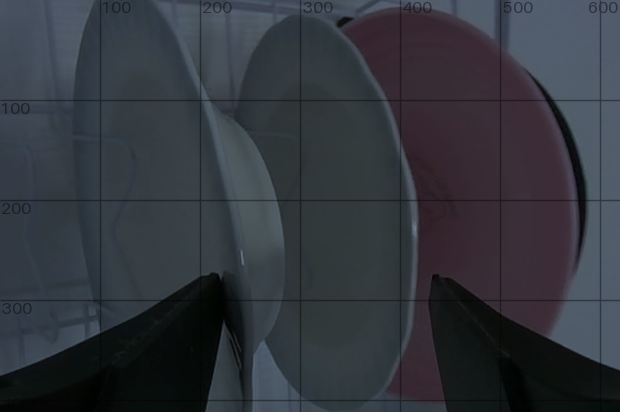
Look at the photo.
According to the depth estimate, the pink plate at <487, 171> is 23 cm from the camera.
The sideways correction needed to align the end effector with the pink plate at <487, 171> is 7 cm to the right.
